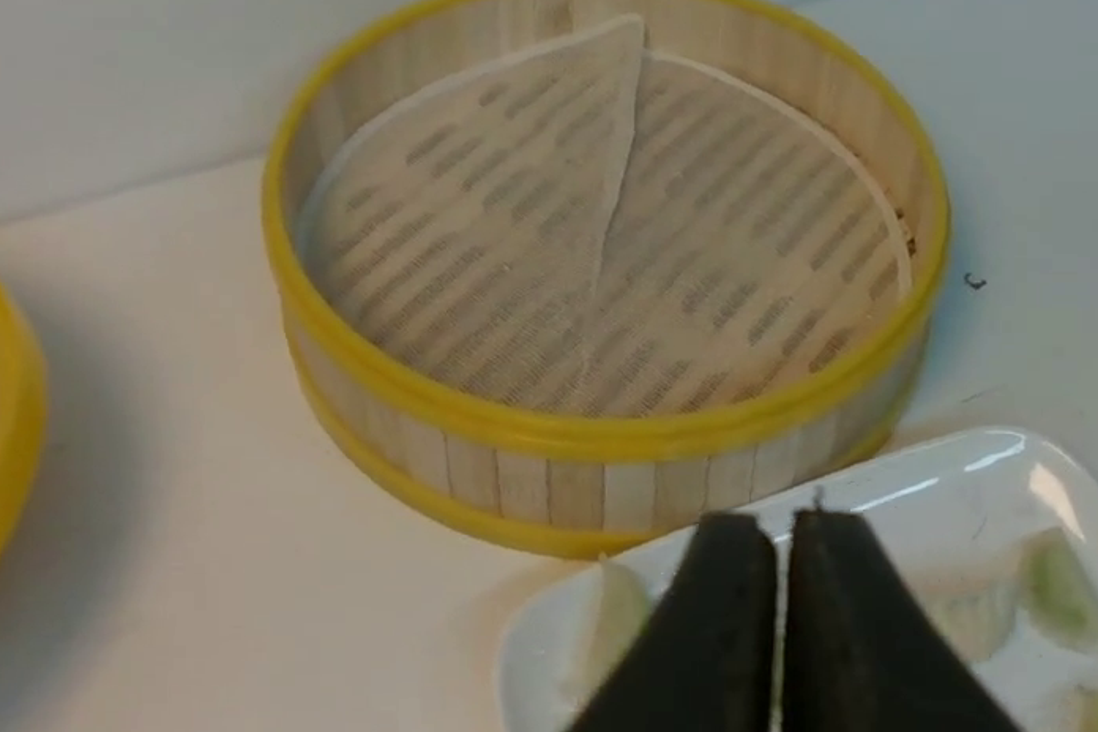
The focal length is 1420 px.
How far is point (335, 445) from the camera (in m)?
0.522
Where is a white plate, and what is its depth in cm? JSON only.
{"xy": [977, 486], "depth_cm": 52.6}
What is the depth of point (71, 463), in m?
0.505
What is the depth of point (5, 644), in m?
0.456
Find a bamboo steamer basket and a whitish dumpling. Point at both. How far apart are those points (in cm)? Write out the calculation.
Bamboo steamer basket: at (563, 475), depth ≈ 46.6 cm
Whitish dumpling: at (1060, 597), depth ≈ 49.6 cm
Gap across the image ≈ 17.5 cm
Depth gap = 49.6 − 46.6 = 3.0 cm
Total distance = √(gap across the image² + depth gap²) = √(17.5² + 3.0²) = 17.8 cm
